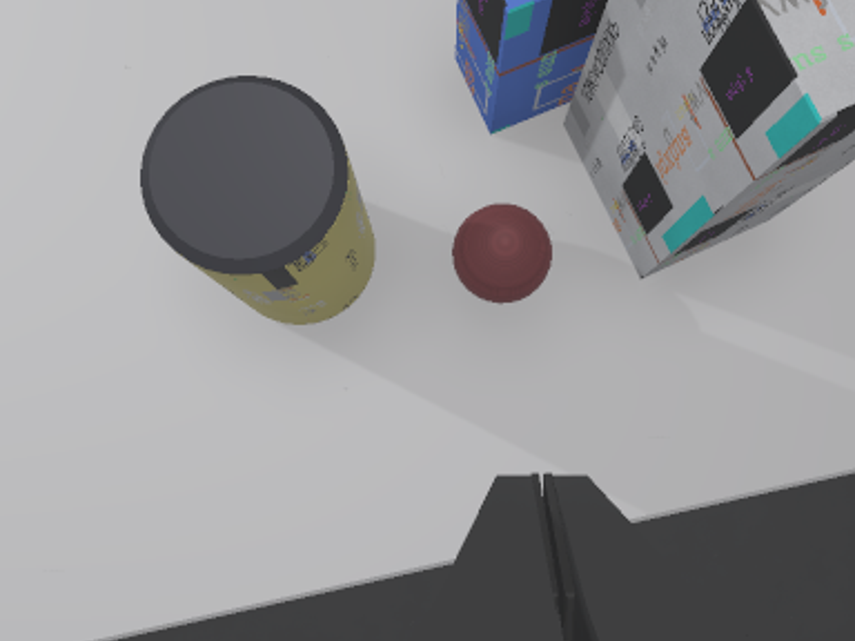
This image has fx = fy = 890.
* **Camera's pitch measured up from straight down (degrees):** 8
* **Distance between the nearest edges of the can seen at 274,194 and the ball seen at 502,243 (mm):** 34
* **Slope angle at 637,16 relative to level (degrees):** 90
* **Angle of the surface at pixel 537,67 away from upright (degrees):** 0
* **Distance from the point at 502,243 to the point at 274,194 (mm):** 110
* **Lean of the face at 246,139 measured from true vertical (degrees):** 90
